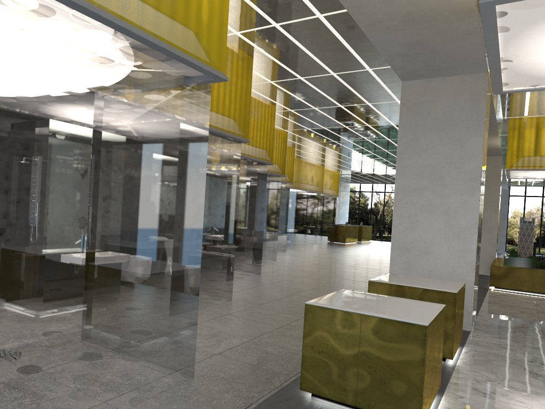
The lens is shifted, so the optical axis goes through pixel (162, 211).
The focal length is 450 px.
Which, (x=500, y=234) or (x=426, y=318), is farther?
(x=500, y=234)

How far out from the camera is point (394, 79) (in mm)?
11966

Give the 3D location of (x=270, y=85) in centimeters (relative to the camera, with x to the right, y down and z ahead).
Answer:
(316, -367, 1324)

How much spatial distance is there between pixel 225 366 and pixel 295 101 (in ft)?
35.7

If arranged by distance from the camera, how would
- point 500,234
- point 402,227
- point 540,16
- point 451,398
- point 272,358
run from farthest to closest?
point 500,234 → point 402,227 → point 272,358 → point 451,398 → point 540,16

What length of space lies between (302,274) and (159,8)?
542 inches

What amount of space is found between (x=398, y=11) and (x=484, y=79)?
3983 mm

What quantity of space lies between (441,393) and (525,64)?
4.20 meters

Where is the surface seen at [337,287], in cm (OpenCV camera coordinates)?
(542, 237, 1409)

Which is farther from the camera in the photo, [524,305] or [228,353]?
[524,305]

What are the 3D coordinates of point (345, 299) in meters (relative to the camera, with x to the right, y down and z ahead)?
(2.32, 1.12, 5.77)

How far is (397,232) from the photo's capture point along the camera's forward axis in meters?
10.3

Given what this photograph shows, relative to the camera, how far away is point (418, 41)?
7975mm

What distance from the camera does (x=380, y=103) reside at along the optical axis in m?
14.5

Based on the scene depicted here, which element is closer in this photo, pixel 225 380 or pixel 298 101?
pixel 225 380

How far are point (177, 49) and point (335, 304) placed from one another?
3.48 metres

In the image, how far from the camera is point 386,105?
1475 centimetres

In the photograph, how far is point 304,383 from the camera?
541 cm

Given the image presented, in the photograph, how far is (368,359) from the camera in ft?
16.4

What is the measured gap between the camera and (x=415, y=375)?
4702 mm

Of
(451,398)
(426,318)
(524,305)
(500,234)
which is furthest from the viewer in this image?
(500,234)

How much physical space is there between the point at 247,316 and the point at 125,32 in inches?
268

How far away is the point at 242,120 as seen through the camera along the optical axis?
10.8 metres
